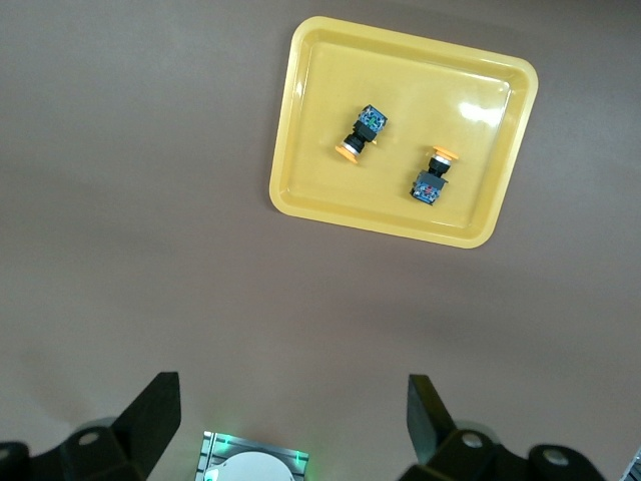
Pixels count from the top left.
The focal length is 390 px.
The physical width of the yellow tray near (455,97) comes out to thirty-three centimetres.
